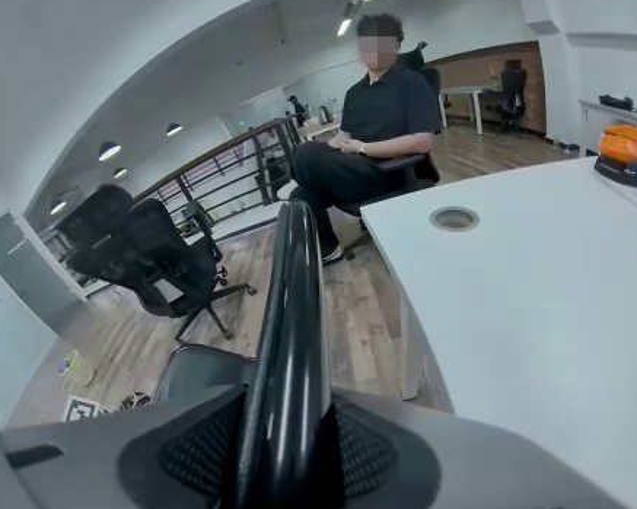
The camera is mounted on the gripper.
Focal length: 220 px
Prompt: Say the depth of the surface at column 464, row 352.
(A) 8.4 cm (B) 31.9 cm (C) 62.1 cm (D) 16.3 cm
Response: D

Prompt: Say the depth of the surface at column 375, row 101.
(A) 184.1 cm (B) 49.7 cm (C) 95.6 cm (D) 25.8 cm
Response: C

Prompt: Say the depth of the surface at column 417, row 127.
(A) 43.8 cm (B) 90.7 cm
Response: B

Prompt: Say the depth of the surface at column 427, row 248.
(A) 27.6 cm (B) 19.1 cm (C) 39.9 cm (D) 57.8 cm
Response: A

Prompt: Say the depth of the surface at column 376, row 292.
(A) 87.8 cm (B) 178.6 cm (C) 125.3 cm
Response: C

